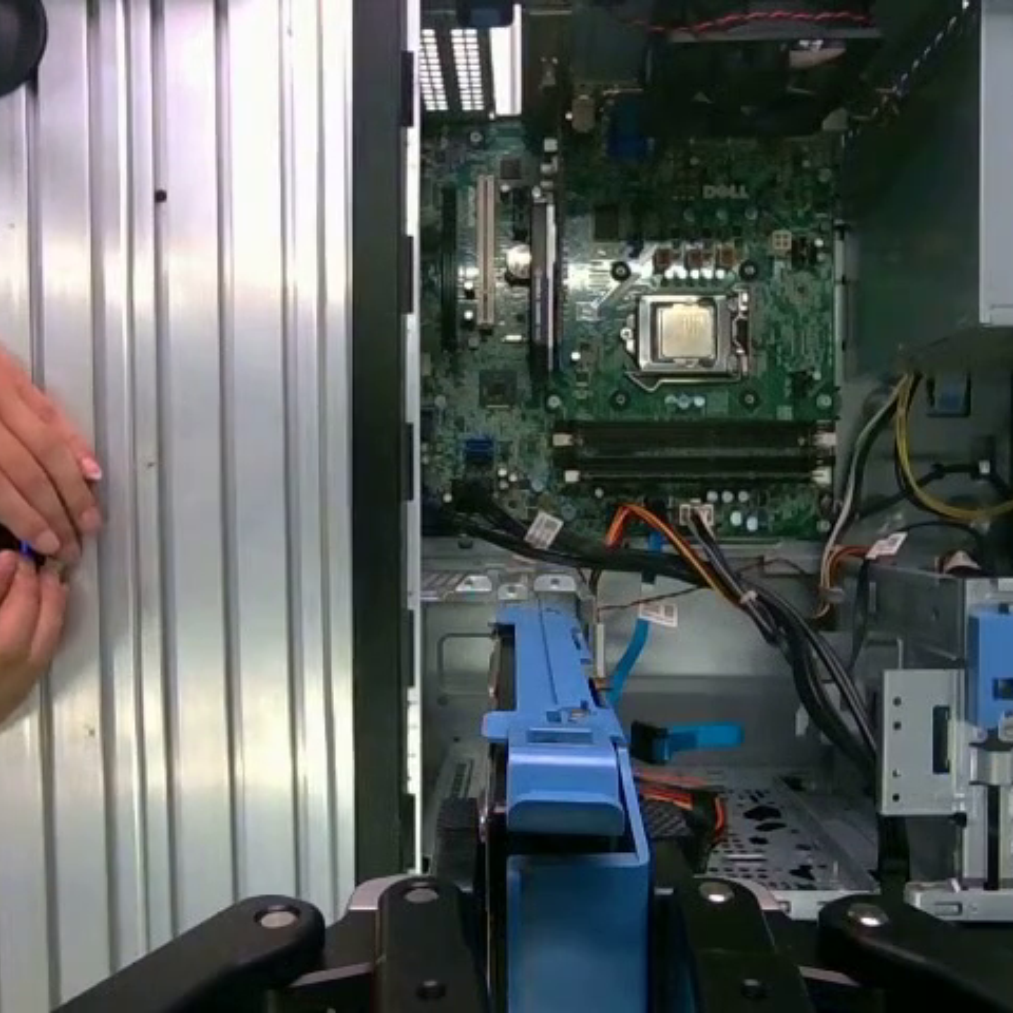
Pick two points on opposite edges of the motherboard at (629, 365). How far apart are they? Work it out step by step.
Real size ≈ 21.0 cm
Endpoints: (629, 138), (629, 499)
Apparent size = 499 - 138 = 361 px
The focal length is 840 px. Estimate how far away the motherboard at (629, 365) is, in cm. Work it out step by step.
Distance = focal length × real size / apparent size = 840 × 21.0 / 361 = 48.9 cm
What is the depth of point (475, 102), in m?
0.468
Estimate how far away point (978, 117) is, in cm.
34.6
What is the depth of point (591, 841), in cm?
12.9
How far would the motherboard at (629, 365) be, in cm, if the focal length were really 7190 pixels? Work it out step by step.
Distance = focal length × real size / apparent size = 7190 × 21.0 / 361 = 418.3 cm
